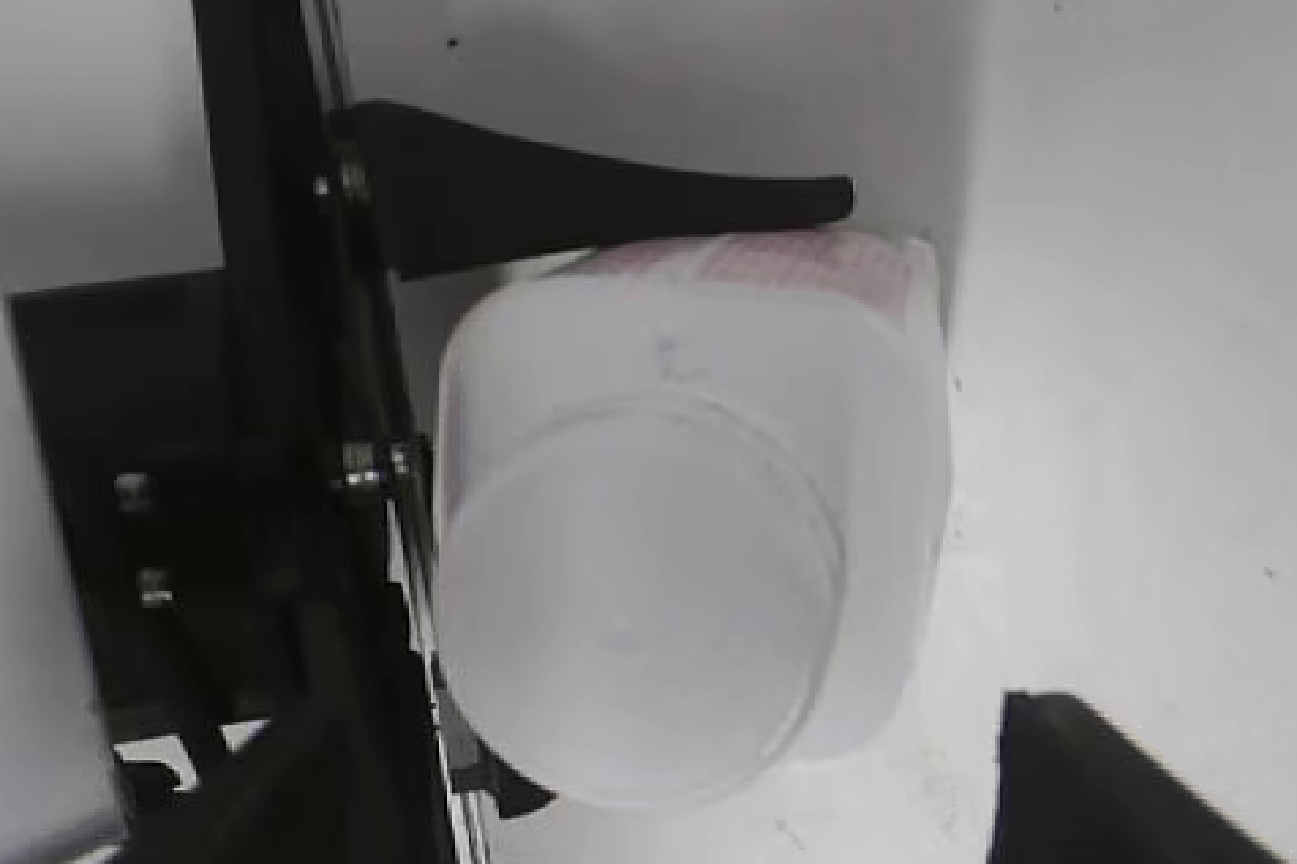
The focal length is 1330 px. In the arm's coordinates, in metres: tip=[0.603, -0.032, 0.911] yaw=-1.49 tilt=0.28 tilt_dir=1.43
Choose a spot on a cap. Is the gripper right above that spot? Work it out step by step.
Cap: at (644, 595)
Going straight down, the gripper lands at: (690, 768)
Error right in the picture ≈ -0.006 m
Error up in the picture ≈ 0.017 m
Picture right, in the arm's axes = (cos(yaw), sin(yaw)) = (cos(-1.49), sin(-1.49)) = (0.081, -0.997)
Picture up, in the arm's axes = (-sin(yaw), cos(yaw)) = (0.997, 0.081)
Move = error right × picture right + error up × picture up = -0.006 × (0.081, -0.997) + 0.017 × (0.997, 0.081) = (0.016, 0.007) m
Goal = tip + move = (0.603, -0.032) + (0.016, 0.007) = (0.619, -0.025) m
Distance to move = √(0.016² + 0.007²) = 0.017 m
Lined up (within 0.02 m)? 0.017 < 0.02, so yes
